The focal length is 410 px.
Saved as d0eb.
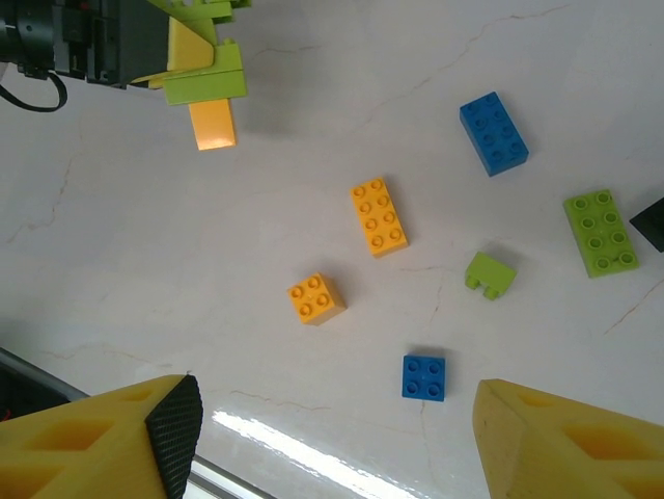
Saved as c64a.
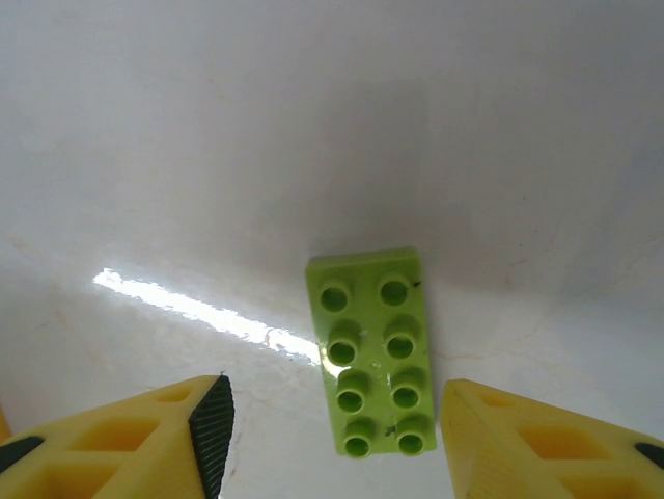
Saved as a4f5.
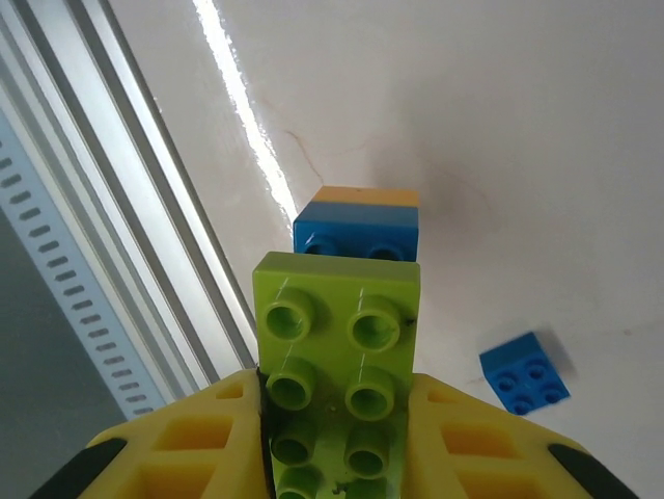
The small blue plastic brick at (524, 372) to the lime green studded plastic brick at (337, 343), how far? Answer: around 16.5 centimeters
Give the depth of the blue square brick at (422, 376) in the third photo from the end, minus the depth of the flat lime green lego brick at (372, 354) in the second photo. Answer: 19.4 centimeters
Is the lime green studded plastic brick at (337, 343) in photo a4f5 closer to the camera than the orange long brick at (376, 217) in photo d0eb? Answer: yes
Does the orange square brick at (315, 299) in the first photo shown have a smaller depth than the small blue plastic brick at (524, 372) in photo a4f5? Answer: no
